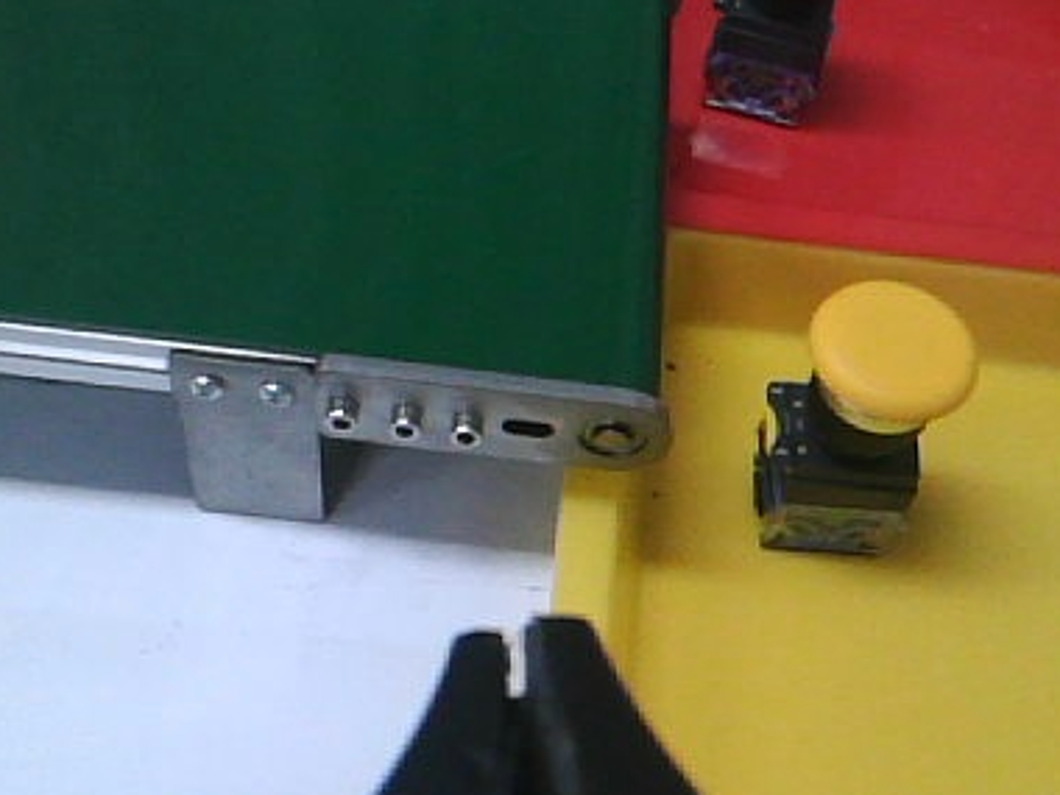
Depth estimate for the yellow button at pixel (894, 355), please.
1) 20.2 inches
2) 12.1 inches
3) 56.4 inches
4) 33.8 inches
2) 12.1 inches
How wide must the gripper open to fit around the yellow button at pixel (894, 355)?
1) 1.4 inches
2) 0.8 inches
1) 1.4 inches
